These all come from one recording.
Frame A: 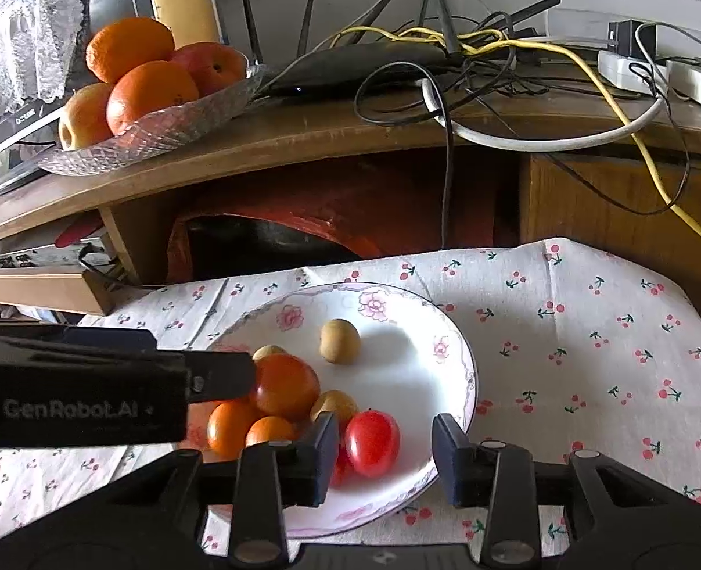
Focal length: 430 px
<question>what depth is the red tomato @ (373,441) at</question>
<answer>It's 0.203 meters away.</answer>
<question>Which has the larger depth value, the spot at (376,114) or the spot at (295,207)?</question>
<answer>The farther one is the spot at (295,207).</answer>
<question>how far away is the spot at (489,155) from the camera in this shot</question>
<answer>Somewhere near 0.495 meters.</answer>
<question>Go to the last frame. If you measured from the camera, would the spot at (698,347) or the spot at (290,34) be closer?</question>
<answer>Pretty sure it's the spot at (698,347).</answer>
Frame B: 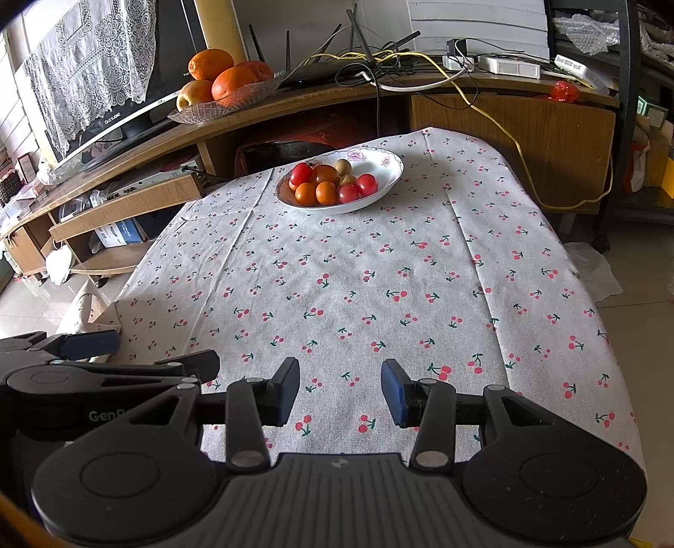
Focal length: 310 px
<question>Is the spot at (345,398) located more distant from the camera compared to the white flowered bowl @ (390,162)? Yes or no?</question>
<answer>No.</answer>
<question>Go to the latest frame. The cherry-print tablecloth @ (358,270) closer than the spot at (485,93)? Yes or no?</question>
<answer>Yes.</answer>
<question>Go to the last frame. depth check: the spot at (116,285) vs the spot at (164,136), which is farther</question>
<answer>The spot at (116,285) is deeper.</answer>
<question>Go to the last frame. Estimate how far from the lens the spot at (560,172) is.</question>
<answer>0.470 meters, roughly.</answer>
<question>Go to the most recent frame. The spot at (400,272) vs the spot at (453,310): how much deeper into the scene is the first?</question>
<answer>Estimated 0.044 meters.</answer>
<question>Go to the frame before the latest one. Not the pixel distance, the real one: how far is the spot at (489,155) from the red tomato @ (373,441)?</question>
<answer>My estimate is 0.408 meters.</answer>
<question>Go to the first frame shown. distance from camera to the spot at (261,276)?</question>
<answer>It's 0.391 meters away.</answer>
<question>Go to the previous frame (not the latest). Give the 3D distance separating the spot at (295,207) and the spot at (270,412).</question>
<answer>Looks like 0.227 meters.</answer>
